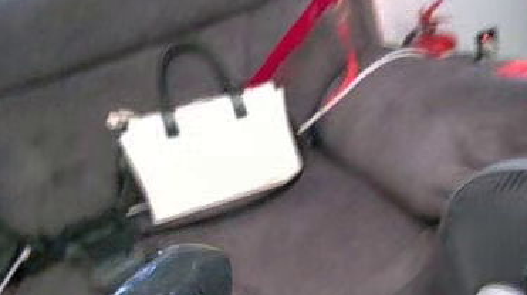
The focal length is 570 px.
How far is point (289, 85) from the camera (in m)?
1.164
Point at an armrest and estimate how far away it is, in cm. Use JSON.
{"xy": [421, 125], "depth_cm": 89.2}
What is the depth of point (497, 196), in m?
0.701
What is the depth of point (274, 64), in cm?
108.6
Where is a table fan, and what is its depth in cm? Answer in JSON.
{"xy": [523, 203], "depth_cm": 67.2}
